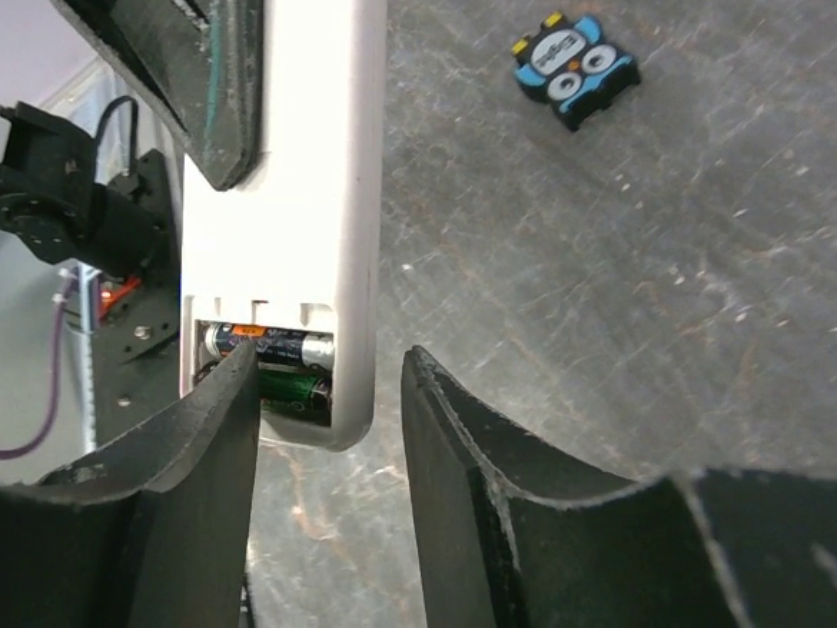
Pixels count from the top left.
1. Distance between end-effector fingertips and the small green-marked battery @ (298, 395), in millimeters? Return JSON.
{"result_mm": 14}
